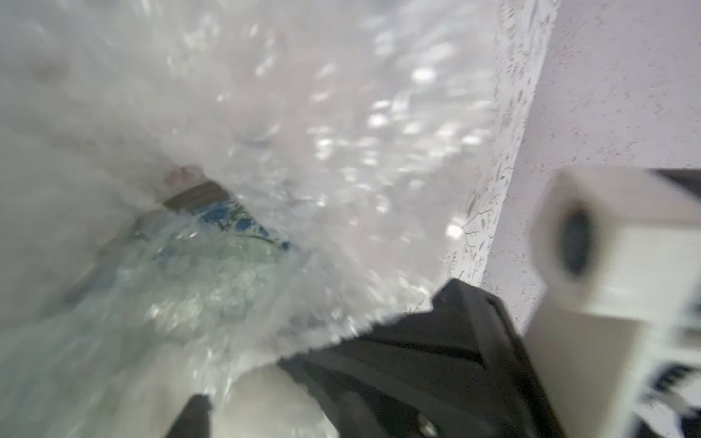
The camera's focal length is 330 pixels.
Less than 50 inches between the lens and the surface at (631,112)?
Yep.
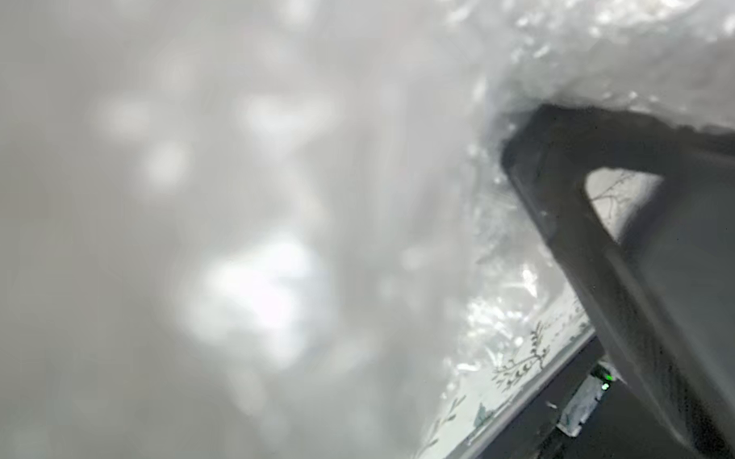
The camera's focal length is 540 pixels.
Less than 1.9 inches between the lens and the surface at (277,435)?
Nope.
